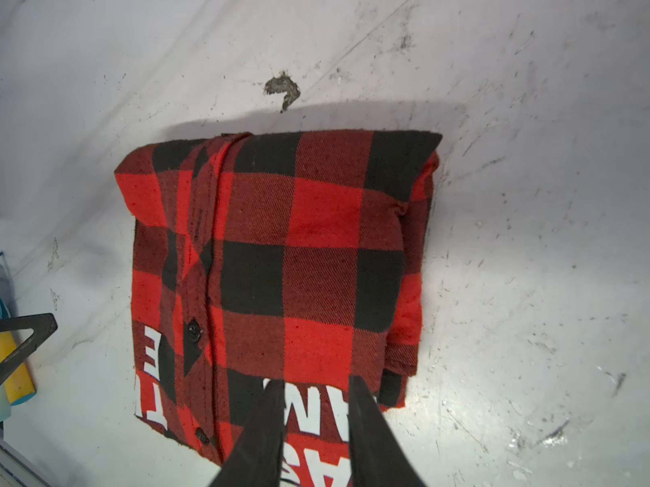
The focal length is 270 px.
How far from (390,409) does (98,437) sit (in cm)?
35.9

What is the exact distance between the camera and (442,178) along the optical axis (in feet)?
0.55

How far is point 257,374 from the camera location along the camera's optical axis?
0.17 m

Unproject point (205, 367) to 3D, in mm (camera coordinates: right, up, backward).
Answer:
(-78, -76, -177)

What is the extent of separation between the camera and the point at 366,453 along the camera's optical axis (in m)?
0.07

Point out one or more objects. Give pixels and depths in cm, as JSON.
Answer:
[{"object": "shirt", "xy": [277, 260], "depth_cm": 16.1}]

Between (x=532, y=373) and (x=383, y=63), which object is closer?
(x=532, y=373)

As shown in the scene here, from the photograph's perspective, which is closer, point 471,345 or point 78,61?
point 471,345

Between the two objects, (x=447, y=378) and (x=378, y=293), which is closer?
(x=378, y=293)

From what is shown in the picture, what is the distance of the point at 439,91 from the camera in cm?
16.5

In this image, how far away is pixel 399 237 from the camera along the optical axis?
0.15 metres

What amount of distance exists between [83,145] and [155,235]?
20.1 cm

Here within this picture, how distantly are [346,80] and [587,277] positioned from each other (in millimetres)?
174

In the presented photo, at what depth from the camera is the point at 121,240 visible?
11.24 inches

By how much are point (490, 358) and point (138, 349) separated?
0.26 m

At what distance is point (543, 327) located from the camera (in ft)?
0.50

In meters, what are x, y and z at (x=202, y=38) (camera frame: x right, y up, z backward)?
(-0.107, 0.168, -0.230)

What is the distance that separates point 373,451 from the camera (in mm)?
64
